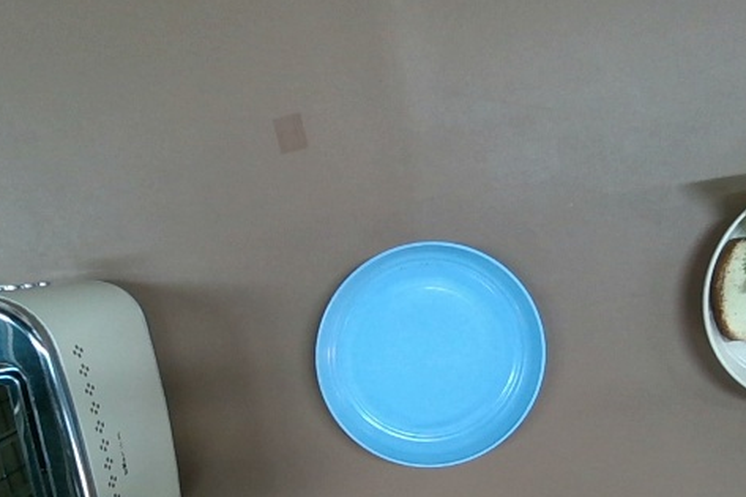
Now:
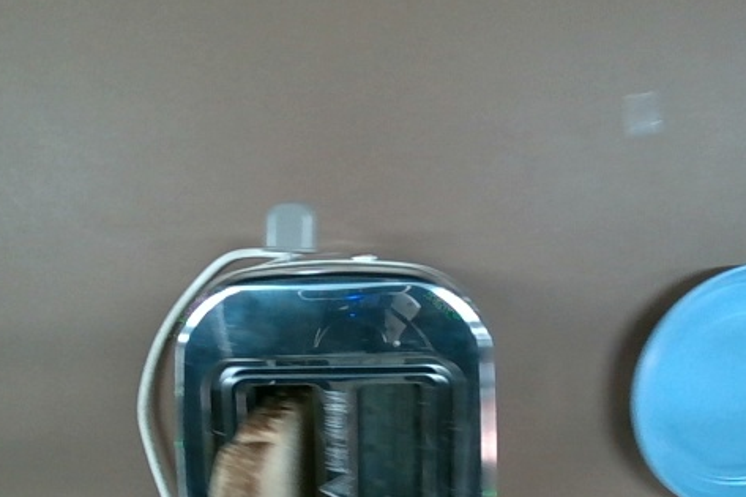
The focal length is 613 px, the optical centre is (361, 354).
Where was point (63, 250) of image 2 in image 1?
out of view
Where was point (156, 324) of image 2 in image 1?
out of view
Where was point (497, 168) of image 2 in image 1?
[176, 193]
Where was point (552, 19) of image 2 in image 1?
[198, 64]
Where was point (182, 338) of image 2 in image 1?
out of view
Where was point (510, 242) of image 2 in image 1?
[199, 254]
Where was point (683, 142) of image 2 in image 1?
[331, 151]
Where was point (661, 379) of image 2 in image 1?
[347, 355]
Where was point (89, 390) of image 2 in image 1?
out of view
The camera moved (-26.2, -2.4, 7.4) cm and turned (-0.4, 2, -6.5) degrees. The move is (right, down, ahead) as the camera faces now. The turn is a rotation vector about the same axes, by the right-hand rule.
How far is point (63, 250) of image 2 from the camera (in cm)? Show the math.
Match in image 1: out of view, so can't triangulate
Estimated depth ~ 45.4 cm
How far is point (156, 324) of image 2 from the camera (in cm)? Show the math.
Match in image 1: out of view, so can't triangulate
Estimated depth ~ 46.5 cm
